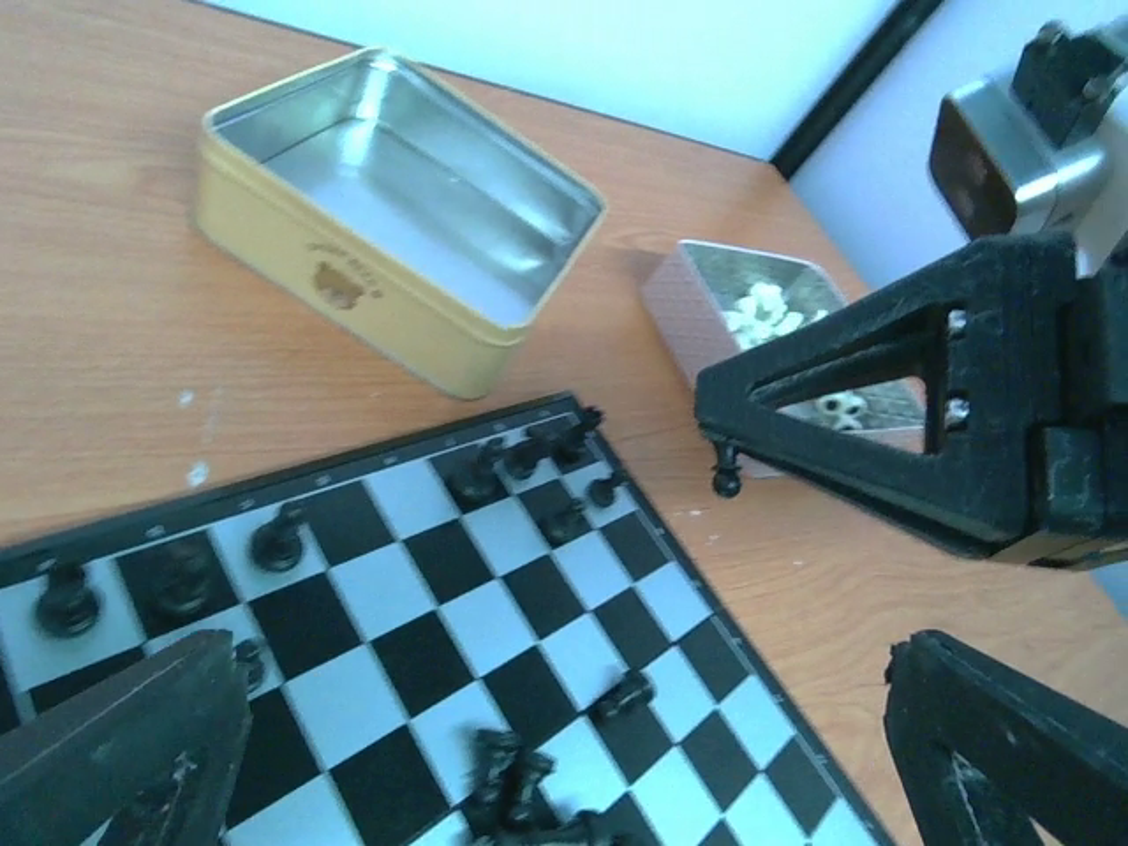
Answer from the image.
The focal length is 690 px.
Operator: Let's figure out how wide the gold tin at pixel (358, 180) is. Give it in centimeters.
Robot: 20.4 cm
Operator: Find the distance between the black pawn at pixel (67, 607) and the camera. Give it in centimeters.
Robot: 20.1 cm
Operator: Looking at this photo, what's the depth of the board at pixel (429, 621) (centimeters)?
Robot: 26.6 cm
